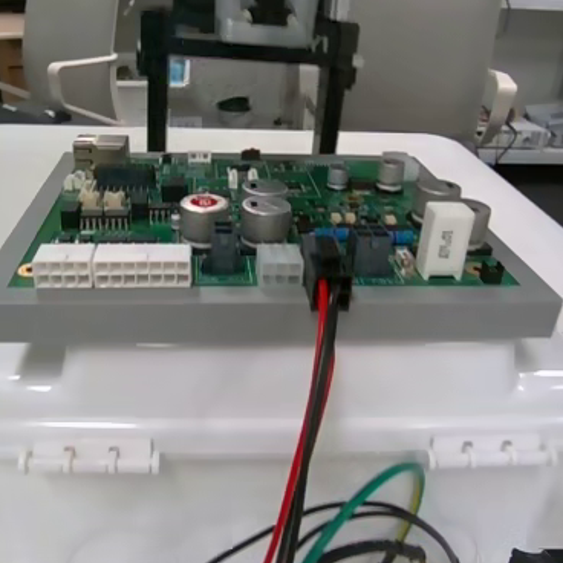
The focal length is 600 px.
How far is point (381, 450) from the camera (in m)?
0.224
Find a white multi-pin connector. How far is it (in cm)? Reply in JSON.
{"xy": [273, 265], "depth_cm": 19.4}
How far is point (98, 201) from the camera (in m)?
0.252
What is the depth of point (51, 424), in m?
0.211
